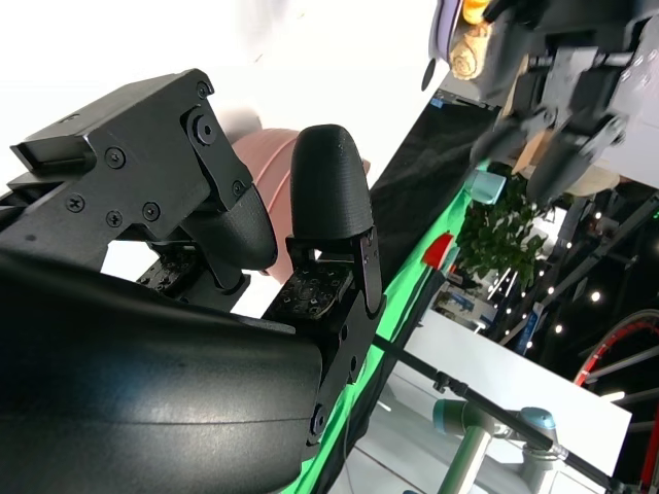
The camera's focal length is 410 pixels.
Q: Find which of pixel (499,233) and pixel (415,409) lies farther from the camera.
A: Pixel (499,233)
Q: Report the depth value at pixel (602,360).
A: About 13.0 ft
Q: From the camera, how far is pixel (595,274)?
A: About 14.7 ft
Q: I'm checking: pixel (482,367) further than 10 ft from the camera?
A: No
Q: depth check: pixel (451,96) vs pixel (644,330), which is farther
A: Pixel (644,330)
Q: Pixel (595,274) is how far from pixel (602,360)?
A: About 3.3 ft
